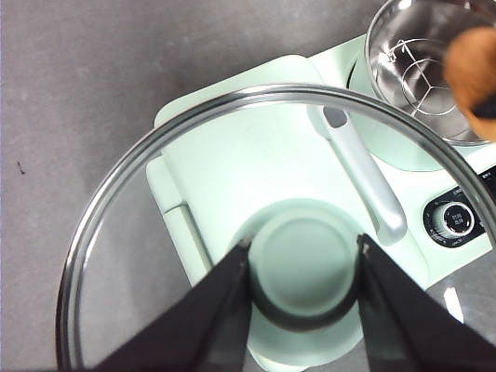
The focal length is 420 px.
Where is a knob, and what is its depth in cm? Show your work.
Pixel: (453, 220)
Edges: (433, 220), (474, 220)
Size in pixels = 474 - 433 = 41 px
Physical size ≈ 3.7 cm
Distance = focal length * physical size / size in pixels = 420 * 3.7 / 41 = 37.9 cm
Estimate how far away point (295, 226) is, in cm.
10.6
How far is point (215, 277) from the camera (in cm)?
9.6
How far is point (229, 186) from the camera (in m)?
0.368
